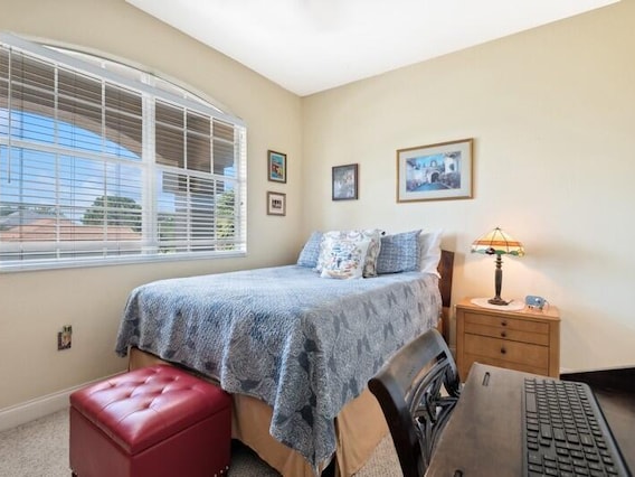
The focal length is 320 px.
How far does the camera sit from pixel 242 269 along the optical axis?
317 cm

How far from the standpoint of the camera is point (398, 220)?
315 centimetres

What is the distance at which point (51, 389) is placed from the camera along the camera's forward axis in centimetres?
203

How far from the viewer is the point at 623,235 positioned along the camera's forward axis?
2.20 meters

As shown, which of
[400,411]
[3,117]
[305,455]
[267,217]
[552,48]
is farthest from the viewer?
[267,217]

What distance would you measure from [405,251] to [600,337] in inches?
58.3

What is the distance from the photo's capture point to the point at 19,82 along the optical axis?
74.7 inches

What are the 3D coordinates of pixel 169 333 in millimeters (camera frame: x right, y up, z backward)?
(-806, -515, -1759)

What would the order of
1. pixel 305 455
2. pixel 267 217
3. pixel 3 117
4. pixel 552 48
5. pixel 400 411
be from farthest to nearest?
pixel 267 217 → pixel 552 48 → pixel 3 117 → pixel 305 455 → pixel 400 411

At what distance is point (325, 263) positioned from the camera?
2603mm

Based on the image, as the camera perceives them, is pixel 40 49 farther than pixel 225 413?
Yes

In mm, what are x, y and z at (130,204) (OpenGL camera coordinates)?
(-1388, 252, -2402)

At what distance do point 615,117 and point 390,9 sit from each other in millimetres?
1765

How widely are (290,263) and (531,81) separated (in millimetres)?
2828

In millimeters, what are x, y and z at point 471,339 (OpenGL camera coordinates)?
(1127, -742, -2331)

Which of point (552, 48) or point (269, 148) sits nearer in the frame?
point (552, 48)

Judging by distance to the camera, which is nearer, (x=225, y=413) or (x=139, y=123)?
(x=225, y=413)

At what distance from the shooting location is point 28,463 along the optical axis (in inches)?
61.9

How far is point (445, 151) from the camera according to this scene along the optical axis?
2.88 m

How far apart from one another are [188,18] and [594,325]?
379cm

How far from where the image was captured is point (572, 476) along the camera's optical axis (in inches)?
19.3

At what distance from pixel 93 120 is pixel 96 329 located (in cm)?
142

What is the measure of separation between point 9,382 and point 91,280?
0.68 m
